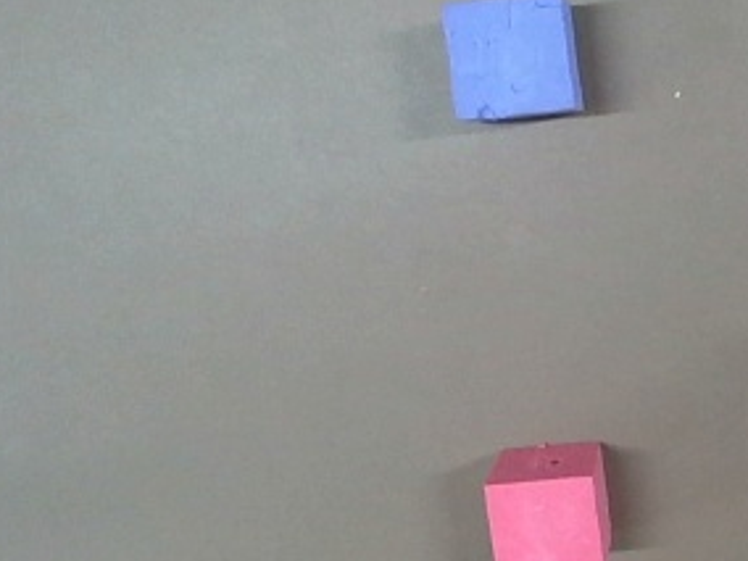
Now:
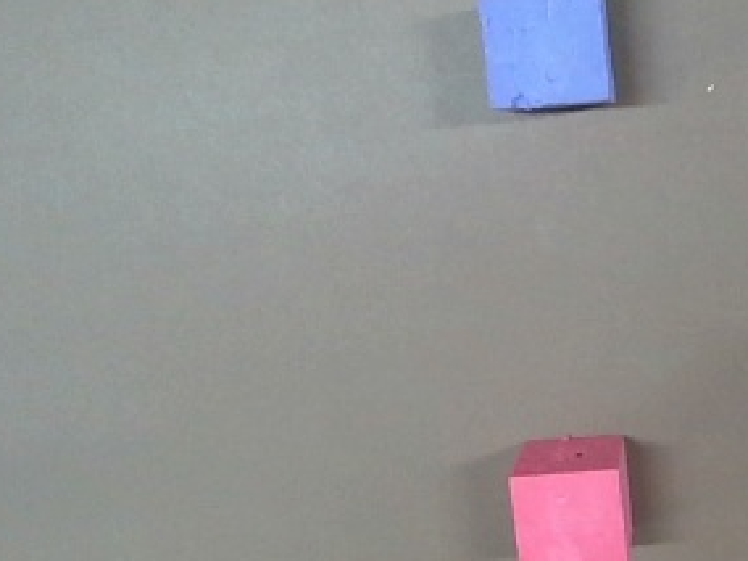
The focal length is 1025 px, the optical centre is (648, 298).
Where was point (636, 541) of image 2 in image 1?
[614, 547]
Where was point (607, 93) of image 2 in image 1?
[573, 102]
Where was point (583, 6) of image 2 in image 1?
[546, 16]
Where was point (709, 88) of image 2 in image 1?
[677, 94]
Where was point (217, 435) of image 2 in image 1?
[197, 449]
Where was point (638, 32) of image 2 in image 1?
[604, 41]
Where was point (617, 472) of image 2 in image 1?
[592, 479]
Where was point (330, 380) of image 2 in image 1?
[307, 392]
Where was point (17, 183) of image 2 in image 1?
out of view
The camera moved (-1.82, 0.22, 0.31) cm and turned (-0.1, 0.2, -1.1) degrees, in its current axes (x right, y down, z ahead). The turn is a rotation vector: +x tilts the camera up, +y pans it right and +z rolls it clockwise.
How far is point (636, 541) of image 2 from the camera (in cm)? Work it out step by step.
Match in image 1: (614, 547)
Lens distortion: small
Corrected for the turn = (614, 547) rotated by (0.1, -0.2, 1.1) degrees = (606, 544)
Disparity in x = 606 - 636 = -30 px
Pixels from centre = 606 - 648 = -42 px
Depth = (focal length * move right - pixels from centre * move ahead) / disparity = (1025 * (-1.82) - (-42) * 0.31) / (-30) = (-1865.5 - (-13.02)) / (-30) = -1852.48 / (-30) = 61.7 cm
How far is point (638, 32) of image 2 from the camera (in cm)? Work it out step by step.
Match in image 1: (604, 41)
Lens distortion: small
Corrected for the turn = (604, 41) rotated by (0.1, -0.2, 1.1) degrees = (605, 38)
Disparity in x = 605 - 638 = -33 px
Pixels from centre = 605 - 648 = -43 px
Depth = (focal length * move right - pixels from centre * move ahead) / disparity = (1025 * (-1.82) - (-43) * 0.31) / (-33) = (-1865.5 - (-13.33)) / (-33) = -1852.17 / (-33) = 56.1 cm
